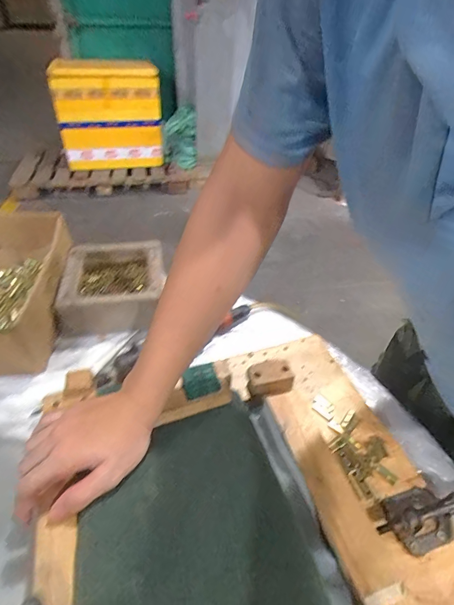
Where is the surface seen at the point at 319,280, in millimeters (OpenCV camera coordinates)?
(477, -112, 1827)

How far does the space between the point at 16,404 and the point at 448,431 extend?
65.7 cm

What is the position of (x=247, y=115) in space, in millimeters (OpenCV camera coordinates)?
(17, -151, 287)

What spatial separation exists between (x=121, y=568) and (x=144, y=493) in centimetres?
6.2

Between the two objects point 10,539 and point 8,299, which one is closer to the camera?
point 10,539

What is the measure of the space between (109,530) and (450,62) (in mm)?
415

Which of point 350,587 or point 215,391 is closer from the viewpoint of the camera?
point 350,587

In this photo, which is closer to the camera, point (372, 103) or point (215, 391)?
point (372, 103)

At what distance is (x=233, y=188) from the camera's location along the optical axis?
0.340 m

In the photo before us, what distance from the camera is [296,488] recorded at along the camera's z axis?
396 millimetres

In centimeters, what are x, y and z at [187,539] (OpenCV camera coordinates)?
(-3.6, 21.7, 32.5)

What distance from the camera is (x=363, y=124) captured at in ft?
0.794

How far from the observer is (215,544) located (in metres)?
0.324

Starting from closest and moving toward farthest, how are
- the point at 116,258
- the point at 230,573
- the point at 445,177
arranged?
the point at 445,177
the point at 230,573
the point at 116,258

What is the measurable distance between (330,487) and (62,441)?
0.943ft

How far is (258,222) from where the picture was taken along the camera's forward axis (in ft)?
1.143

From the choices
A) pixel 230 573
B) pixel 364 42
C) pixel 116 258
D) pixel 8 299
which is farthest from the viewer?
pixel 116 258

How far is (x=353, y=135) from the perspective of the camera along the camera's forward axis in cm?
25.6

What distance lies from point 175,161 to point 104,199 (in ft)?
1.962

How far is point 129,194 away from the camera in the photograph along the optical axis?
8.841ft

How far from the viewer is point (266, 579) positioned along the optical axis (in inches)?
11.94

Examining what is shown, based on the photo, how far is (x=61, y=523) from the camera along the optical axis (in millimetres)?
343

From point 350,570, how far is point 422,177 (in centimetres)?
34.5
